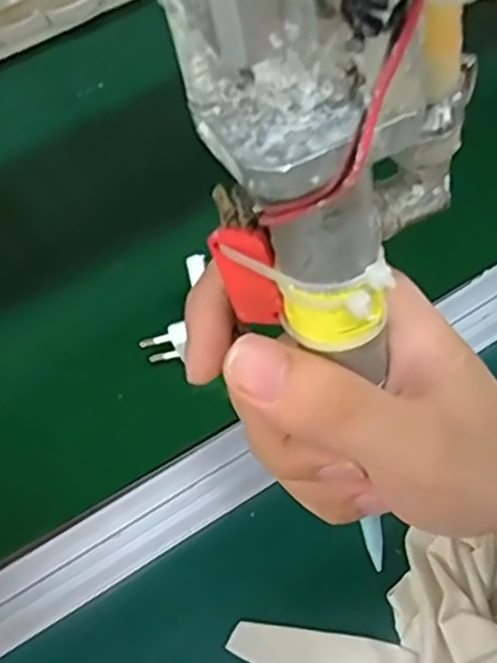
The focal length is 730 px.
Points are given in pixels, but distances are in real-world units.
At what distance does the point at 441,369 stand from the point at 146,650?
36.2 cm

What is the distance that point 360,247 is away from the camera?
0.560 feet

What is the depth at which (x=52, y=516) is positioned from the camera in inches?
26.47

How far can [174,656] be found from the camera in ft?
1.563

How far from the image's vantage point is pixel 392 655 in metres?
0.335

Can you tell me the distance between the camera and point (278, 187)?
14.3cm

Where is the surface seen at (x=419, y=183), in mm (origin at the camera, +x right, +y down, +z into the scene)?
(40, -34, 174)

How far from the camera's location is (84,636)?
466 millimetres

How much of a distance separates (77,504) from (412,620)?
41.6cm

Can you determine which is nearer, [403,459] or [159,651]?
[403,459]

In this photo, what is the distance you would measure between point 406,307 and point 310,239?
2.18 inches

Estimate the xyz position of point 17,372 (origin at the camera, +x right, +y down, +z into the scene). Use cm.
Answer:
(-20.2, 3.9, 66.8)

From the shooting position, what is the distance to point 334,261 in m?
0.169

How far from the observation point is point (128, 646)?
472mm

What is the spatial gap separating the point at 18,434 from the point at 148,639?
259mm

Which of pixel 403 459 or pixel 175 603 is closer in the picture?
pixel 403 459

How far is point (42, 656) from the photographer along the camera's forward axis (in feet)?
1.469

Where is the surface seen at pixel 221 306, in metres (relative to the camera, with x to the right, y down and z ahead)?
(-0.007, -0.006, 0.208)

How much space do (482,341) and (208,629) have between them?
10.67 inches
